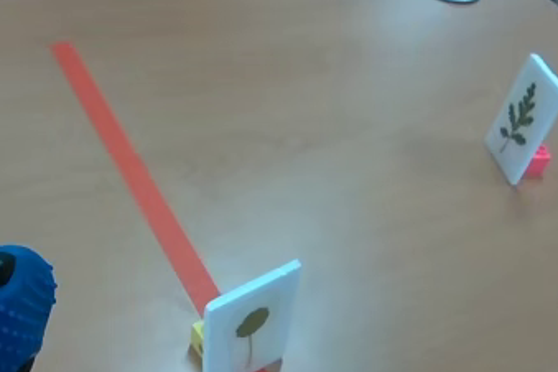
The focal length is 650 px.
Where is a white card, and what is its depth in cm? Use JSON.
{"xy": [534, 104], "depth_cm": 50.4}
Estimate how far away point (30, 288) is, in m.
0.10
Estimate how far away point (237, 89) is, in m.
0.55
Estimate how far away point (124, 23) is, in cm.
58.8
